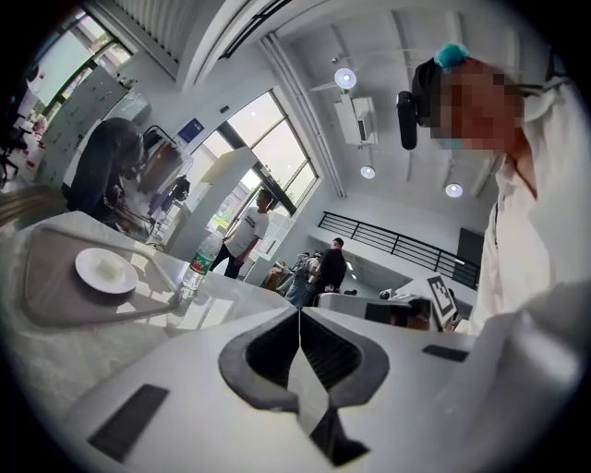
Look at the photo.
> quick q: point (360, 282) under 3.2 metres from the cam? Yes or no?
no
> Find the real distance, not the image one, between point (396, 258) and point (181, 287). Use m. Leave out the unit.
4.89
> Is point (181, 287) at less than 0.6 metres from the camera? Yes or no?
yes
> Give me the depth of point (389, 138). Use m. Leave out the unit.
3.52
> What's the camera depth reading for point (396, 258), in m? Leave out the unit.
3.77
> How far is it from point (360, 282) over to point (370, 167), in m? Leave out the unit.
5.12
